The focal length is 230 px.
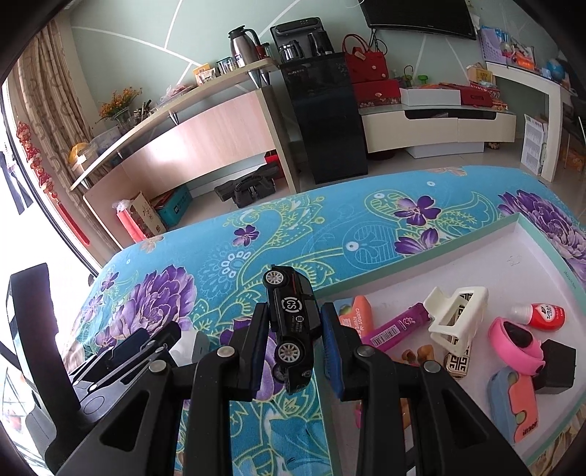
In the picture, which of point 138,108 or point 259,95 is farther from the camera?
point 138,108

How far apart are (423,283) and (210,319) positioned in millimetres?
239

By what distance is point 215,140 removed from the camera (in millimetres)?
1204

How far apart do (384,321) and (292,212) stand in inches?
8.24

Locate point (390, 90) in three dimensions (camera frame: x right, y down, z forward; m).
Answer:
(0.586, -0.964, 0.989)

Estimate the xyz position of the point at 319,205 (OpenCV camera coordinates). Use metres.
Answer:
(0.041, -0.068, 0.328)

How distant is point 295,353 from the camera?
99mm

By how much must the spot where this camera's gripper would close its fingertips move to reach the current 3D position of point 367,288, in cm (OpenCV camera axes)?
(7.1, -0.2, 7.5)

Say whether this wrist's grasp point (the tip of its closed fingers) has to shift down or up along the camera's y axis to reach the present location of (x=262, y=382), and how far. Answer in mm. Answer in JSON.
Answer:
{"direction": "down", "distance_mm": 84}

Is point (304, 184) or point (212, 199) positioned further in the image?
point (212, 199)

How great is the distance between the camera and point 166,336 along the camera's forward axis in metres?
0.153

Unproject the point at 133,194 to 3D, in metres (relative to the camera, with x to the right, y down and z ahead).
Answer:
(-1.180, -0.432, 1.334)

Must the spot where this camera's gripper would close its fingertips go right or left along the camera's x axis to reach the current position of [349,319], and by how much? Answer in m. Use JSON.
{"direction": "right", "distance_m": 0.047}

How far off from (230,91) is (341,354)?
1.595 m

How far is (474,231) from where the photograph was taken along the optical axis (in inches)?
7.15

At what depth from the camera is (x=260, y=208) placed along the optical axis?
37.0 cm

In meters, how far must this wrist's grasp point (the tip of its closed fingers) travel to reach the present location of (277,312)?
0.018

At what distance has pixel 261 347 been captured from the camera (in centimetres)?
8.9

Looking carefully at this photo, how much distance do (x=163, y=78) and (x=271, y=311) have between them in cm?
173.7

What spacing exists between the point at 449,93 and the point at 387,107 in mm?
450

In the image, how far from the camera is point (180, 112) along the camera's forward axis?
1194 millimetres

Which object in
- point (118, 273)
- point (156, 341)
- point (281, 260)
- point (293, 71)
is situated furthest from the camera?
point (293, 71)

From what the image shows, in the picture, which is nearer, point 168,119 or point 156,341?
point 156,341

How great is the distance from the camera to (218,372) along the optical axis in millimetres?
65

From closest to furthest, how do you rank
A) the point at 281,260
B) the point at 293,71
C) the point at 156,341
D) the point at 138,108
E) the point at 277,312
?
the point at 277,312, the point at 156,341, the point at 281,260, the point at 293,71, the point at 138,108

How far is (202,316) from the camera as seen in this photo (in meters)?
0.253

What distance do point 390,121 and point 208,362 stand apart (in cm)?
130.3
